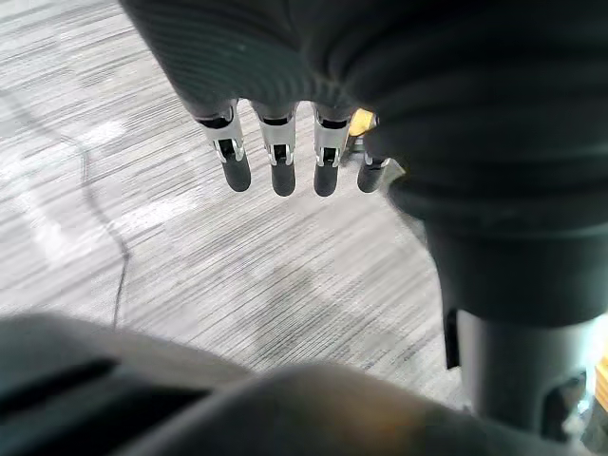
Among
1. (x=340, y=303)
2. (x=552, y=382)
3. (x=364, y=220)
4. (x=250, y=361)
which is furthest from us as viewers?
(x=364, y=220)

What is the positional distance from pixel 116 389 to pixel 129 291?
1.994 ft

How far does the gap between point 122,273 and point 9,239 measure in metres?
0.257

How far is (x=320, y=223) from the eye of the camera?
69.4cm

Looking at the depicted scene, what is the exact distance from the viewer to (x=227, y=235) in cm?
66.0

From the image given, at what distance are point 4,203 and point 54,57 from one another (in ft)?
1.535

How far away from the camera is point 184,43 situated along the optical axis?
0.069m

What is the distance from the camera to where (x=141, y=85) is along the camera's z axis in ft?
2.623

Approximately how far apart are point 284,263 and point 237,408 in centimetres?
58.8

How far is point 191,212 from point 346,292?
402mm

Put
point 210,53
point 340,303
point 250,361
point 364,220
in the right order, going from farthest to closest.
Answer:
point 364,220 → point 340,303 → point 250,361 → point 210,53

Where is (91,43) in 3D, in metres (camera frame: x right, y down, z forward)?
(-0.649, -0.566, 0.842)

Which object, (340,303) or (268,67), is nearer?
(268,67)

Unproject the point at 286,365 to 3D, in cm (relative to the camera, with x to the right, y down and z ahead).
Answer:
(-5.2, 25.9, 57.7)

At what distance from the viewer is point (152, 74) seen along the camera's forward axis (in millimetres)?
817

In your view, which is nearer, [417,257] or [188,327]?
[188,327]

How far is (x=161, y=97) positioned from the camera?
0.790 m

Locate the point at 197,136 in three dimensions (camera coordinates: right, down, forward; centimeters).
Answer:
(-30.1, -26.0, 75.2)

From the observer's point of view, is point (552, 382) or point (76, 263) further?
point (76, 263)

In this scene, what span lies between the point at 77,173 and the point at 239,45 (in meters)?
0.827

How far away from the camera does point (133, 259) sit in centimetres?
61.9

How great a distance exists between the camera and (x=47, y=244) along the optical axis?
61.5cm

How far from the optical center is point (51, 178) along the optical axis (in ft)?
2.207
